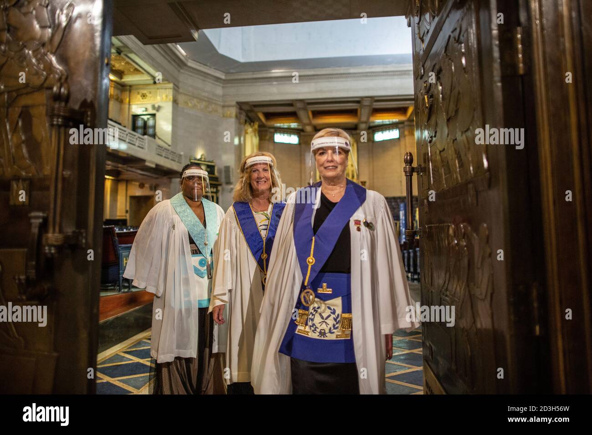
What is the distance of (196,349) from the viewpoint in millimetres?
2961

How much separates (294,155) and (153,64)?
33.4 ft

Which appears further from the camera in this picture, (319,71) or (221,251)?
(319,71)

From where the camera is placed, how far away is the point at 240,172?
3.02 m

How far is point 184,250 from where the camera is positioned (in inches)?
121

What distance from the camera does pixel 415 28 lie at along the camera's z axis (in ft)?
8.86

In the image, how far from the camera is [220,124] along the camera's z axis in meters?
16.8

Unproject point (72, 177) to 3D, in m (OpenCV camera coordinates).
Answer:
(-1.12, -0.20, 1.82)

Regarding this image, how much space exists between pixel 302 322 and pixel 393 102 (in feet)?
56.2

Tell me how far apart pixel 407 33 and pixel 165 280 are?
15381mm

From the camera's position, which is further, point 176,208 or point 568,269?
point 176,208

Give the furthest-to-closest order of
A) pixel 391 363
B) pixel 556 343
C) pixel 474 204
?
1. pixel 391 363
2. pixel 474 204
3. pixel 556 343

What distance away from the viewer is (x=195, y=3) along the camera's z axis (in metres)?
2.99

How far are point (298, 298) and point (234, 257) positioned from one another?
87 centimetres

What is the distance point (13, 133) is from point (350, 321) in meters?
2.07

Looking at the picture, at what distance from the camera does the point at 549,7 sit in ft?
4.90

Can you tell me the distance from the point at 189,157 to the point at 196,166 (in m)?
13.4

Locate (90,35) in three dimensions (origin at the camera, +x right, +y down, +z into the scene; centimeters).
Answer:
(-106, -94, 187)

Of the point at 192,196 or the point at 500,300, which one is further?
the point at 192,196

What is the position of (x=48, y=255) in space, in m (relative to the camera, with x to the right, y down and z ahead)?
(-1.22, 0.18, 1.78)

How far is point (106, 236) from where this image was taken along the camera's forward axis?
632 cm

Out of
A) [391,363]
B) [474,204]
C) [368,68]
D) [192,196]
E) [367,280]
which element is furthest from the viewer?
[368,68]

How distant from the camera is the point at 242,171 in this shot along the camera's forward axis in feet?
9.75
